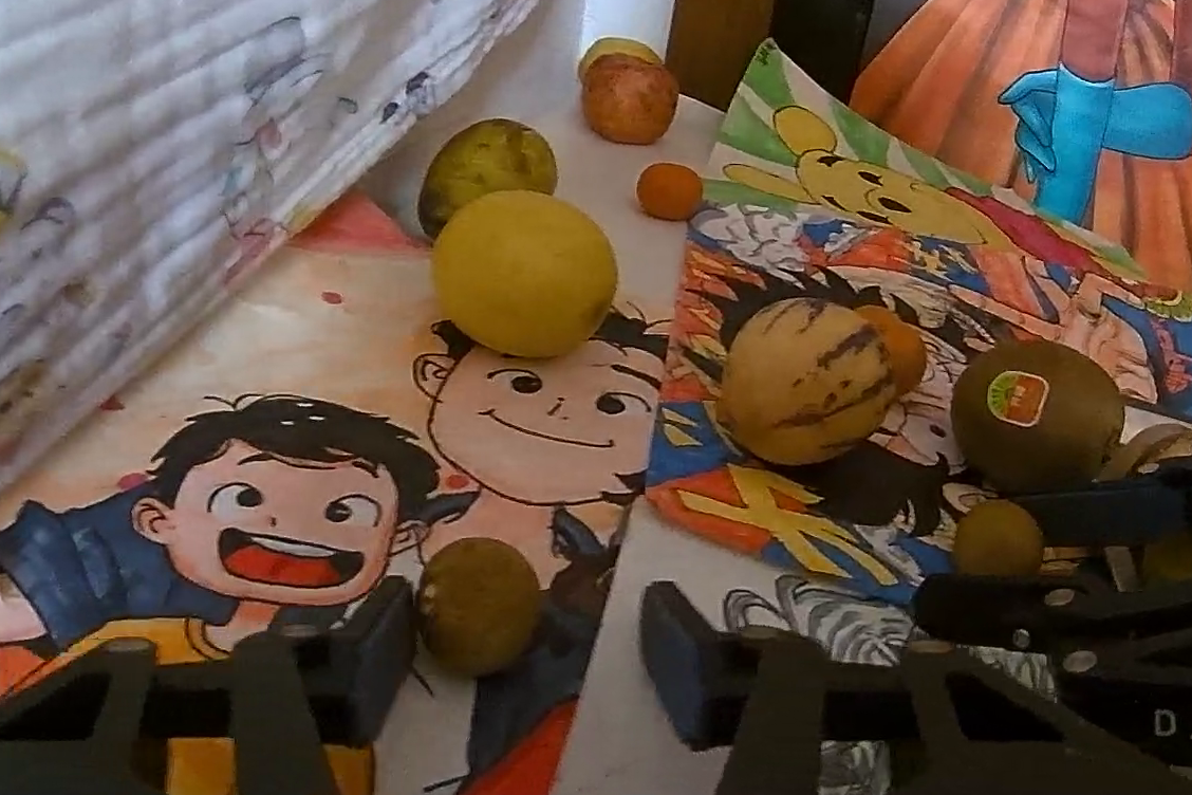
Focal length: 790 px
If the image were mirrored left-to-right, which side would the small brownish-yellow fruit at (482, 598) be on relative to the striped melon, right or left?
right
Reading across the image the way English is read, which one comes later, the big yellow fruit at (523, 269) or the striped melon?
the striped melon
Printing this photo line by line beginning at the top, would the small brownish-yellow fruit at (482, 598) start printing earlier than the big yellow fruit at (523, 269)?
no
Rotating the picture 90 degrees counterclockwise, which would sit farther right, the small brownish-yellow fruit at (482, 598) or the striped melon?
the small brownish-yellow fruit
